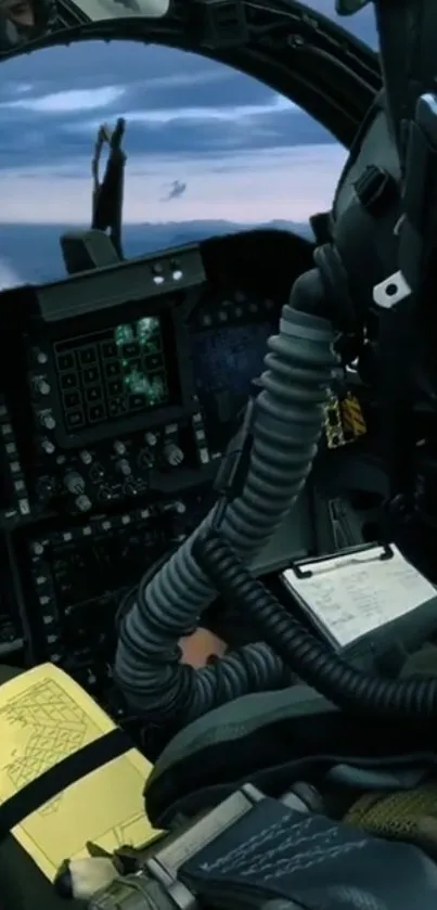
Operator: The clipboard seen at x=343, y=554 to the corrugated oxygen hose seen at x=242, y=529, how far in feet? Just the number.
Robot: 2.1
Operator: Would you mind estimating how wide the green display screen seen at x=113, y=372 is in feet? Just the number.
Robot: 0.4
Operator: How wide should I open the fingers to get around the corrugated oxygen hose seen at x=242, y=529 in feet? Just the number.
Robot: 0.2
Operator: What's the camera depth reading for the corrugated oxygen hose seen at x=242, y=529 in feet? Just the number.
Robot: 5.9
